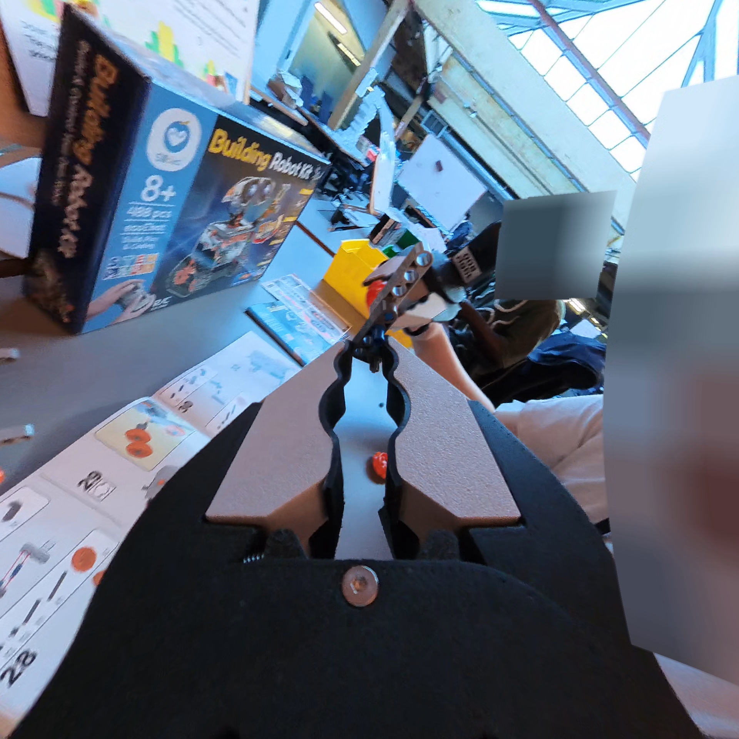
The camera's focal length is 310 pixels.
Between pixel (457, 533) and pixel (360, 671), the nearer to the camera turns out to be pixel (360, 671).
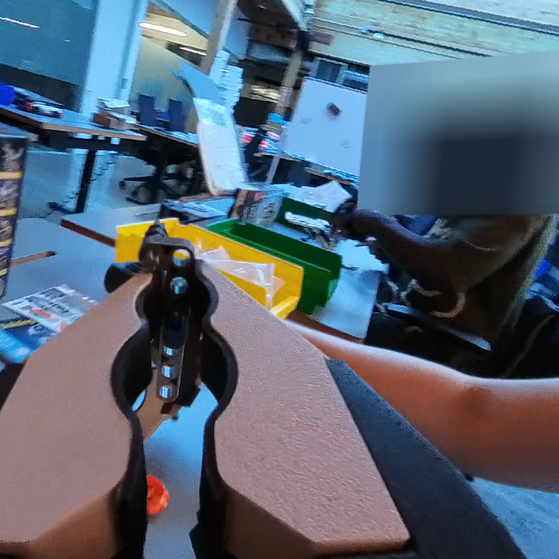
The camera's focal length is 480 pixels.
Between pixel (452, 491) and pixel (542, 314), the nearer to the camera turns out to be pixel (452, 491).
